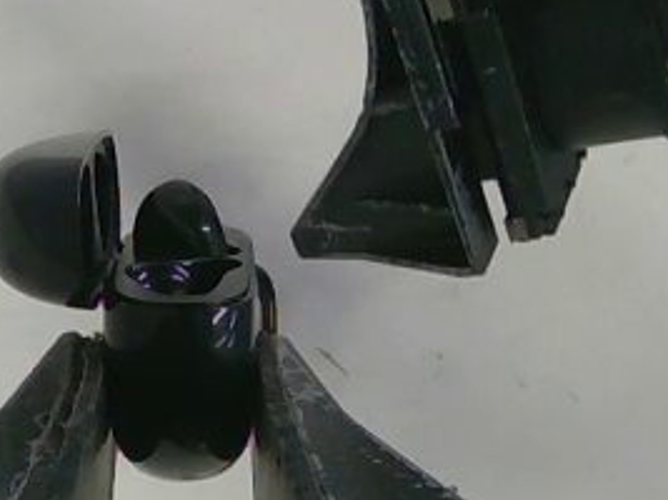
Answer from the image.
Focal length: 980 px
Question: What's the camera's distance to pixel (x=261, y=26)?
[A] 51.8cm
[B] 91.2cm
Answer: [A] 51.8cm

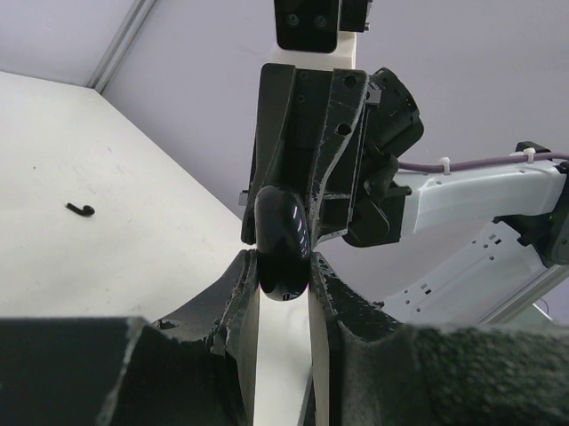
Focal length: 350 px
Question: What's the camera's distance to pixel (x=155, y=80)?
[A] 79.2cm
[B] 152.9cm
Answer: [A] 79.2cm

